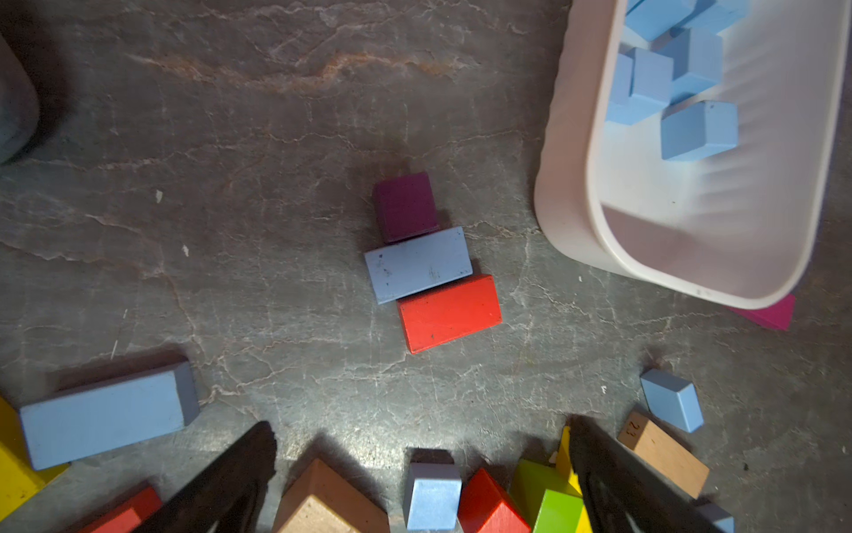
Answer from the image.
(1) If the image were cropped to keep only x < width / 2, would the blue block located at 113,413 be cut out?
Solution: no
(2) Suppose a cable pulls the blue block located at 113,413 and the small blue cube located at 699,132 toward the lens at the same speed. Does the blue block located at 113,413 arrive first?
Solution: yes
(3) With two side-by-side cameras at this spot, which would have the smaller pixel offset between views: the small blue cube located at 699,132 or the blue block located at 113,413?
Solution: the small blue cube
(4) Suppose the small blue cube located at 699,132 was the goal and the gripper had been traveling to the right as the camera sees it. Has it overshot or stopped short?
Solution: stopped short
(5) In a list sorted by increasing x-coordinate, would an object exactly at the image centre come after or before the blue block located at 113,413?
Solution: after
